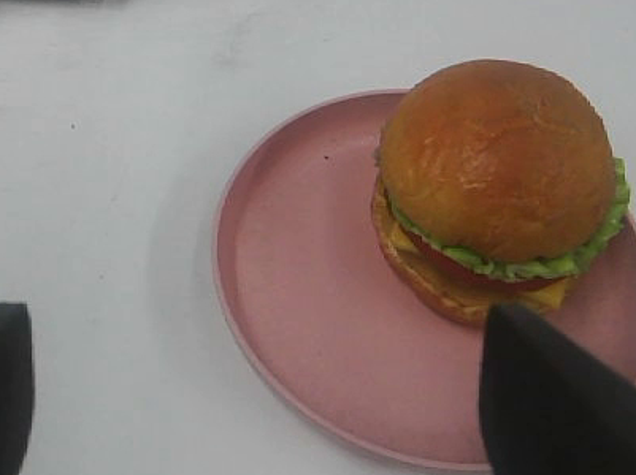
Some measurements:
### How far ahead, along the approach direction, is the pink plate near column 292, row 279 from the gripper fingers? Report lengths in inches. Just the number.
9.6

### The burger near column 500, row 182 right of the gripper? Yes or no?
Yes

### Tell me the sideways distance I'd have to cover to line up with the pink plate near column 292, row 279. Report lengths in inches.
right 0.8

